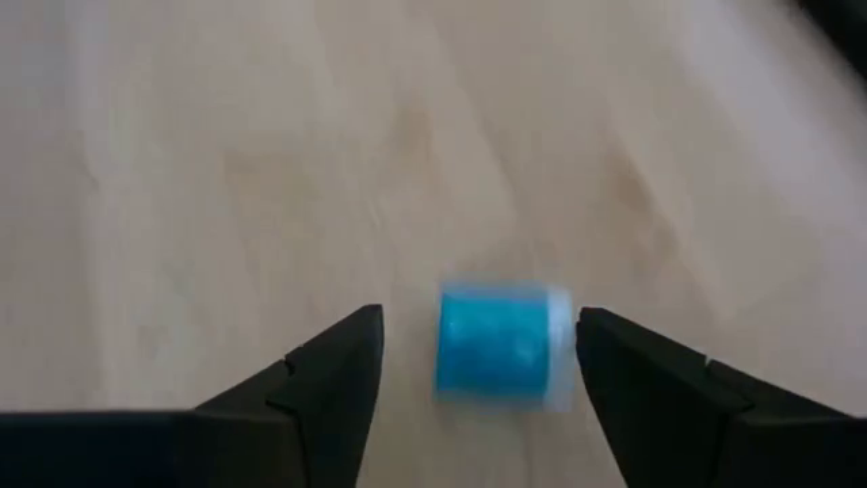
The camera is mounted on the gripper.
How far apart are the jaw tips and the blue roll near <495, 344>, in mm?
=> 8 millimetres
